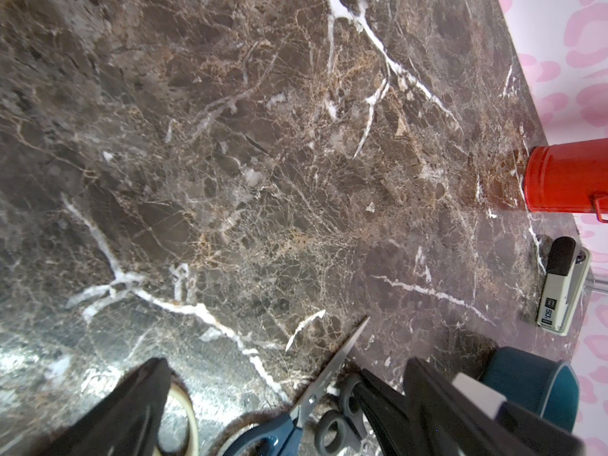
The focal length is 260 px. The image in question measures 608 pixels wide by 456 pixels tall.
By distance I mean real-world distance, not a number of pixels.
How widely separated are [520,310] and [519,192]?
0.176m

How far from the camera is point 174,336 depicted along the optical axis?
0.475ft

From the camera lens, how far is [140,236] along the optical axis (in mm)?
131

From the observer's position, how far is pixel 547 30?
1.119 feet

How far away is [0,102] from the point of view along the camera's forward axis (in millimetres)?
97

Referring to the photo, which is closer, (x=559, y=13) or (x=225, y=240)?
(x=225, y=240)

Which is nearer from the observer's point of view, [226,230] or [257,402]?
[226,230]

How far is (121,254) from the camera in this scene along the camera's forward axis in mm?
127

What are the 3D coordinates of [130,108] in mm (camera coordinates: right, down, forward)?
(-89, -57, 123)

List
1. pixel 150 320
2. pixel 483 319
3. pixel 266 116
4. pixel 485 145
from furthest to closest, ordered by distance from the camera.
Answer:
pixel 483 319 > pixel 485 145 > pixel 266 116 > pixel 150 320

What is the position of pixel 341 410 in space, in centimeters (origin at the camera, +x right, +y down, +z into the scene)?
(3.0, 14.2, 21.5)

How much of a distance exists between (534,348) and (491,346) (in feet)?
0.571

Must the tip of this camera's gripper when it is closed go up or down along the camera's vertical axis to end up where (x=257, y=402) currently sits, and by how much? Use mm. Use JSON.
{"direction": "down", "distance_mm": 66}

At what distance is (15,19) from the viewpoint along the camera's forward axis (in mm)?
98

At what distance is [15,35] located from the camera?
0.322ft

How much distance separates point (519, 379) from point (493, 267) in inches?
5.10

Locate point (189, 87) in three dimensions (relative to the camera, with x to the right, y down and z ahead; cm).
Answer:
(-6.4, -7.3, 13.7)

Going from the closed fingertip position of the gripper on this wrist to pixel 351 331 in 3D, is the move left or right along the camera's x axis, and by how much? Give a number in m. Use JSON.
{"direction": "right", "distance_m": 0.047}

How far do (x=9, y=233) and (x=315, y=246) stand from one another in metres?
0.167

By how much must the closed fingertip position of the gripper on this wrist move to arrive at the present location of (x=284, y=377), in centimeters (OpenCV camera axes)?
(-0.9, 5.5, 9.6)

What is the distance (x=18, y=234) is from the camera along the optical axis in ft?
0.341

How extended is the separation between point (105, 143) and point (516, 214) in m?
0.478

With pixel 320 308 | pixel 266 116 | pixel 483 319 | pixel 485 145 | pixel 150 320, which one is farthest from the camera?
pixel 483 319

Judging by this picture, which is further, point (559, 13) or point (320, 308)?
point (559, 13)

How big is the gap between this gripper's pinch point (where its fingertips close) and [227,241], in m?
0.086

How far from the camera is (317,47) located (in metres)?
0.181

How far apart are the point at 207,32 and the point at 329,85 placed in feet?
0.289
